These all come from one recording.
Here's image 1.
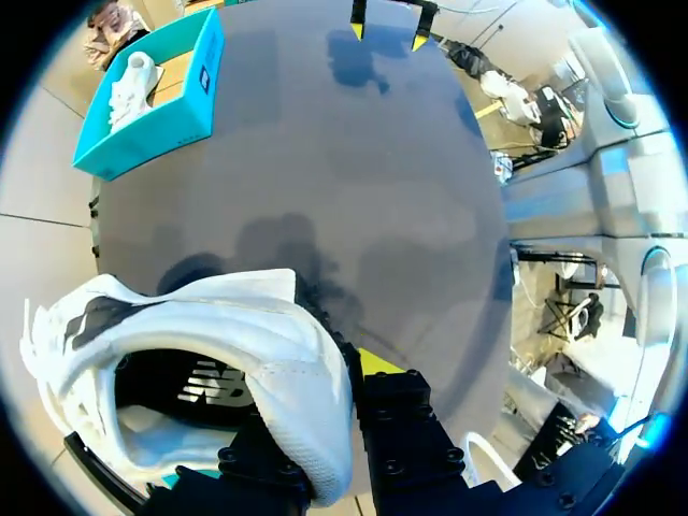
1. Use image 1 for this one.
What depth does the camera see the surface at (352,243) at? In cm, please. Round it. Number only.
39
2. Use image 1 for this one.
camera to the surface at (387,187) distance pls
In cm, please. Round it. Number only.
40
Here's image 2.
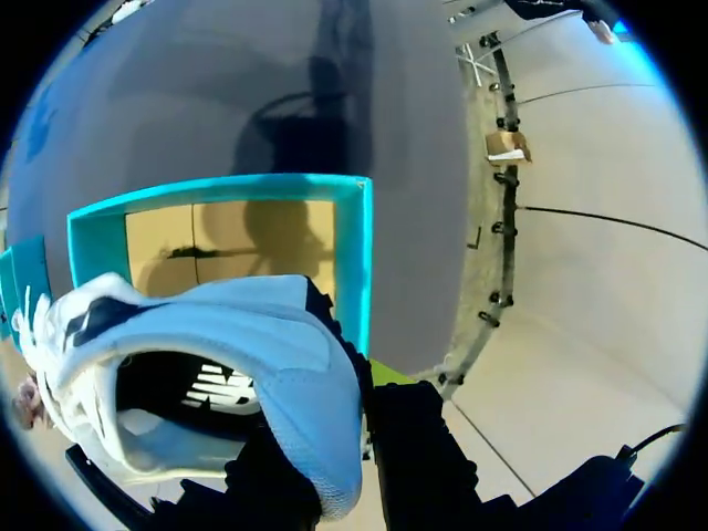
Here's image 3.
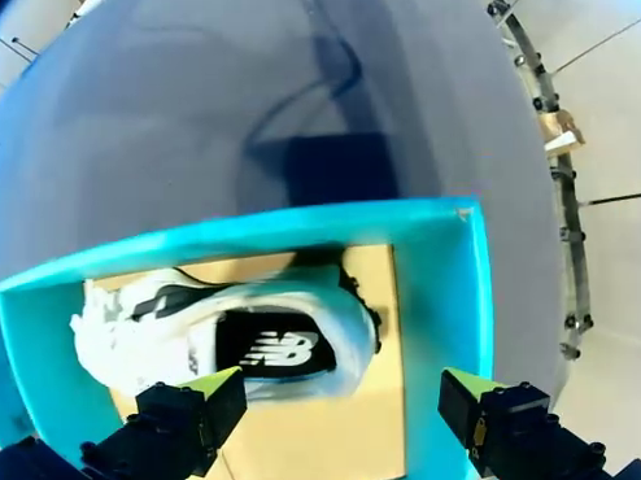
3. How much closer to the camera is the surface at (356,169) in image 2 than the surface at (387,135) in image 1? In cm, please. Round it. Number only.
8
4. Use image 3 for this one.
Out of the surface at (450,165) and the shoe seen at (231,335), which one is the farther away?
surface at (450,165)
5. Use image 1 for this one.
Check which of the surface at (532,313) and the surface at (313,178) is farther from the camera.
surface at (532,313)
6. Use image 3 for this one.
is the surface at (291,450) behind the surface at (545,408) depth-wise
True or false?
true
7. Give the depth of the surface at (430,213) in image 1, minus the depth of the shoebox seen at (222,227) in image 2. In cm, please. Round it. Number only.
13
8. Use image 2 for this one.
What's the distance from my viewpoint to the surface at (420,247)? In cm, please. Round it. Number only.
37
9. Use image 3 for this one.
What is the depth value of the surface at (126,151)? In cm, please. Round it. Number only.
25
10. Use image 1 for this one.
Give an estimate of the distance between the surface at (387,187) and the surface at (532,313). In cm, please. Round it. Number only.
208
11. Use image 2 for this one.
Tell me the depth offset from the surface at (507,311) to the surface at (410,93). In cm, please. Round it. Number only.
-107
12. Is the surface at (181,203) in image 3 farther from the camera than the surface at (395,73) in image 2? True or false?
false
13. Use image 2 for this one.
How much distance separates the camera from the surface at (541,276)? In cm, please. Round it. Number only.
109
